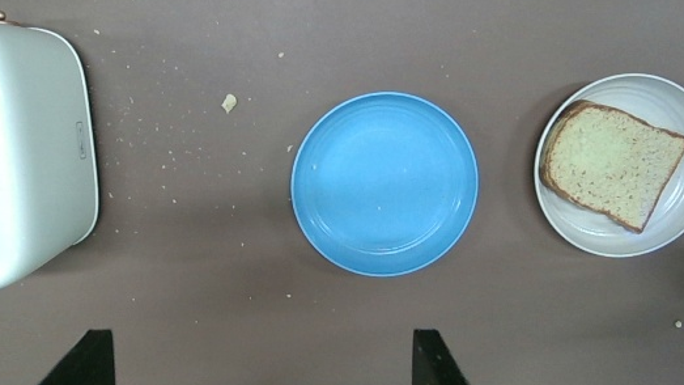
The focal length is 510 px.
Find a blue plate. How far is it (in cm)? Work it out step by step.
Pixel: (385, 185)
Edge pixels: (292, 183), (478, 183)
Apparent span = 478 - 292 = 186 px
Actual span ~ 19.8 cm
Depth = focal length * actual span / apparent span = 510 * 19.8 / 186 = 54.3 cm
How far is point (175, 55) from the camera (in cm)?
53.8
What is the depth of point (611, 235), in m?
0.556
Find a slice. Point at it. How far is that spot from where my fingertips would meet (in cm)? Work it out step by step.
Where the fingertips would meet: pixel (265, 340), depth ~ 16.4 cm
Slice: pixel (604, 161), depth ~ 53.5 cm
Forward = object depth - fingertip depth = 53.5 - 16.4 = 37.1 cm
Right of the fingertips ~ 33.7 cm
Down from the fingertips ~ -4.8 cm
Straight-line distance = sqrt(forward**2 + right**2 + down**2) = sqrt(37.1**2 + 33.7**2 + (-4.8)**2) = 50.4 cm
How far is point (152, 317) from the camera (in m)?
0.575
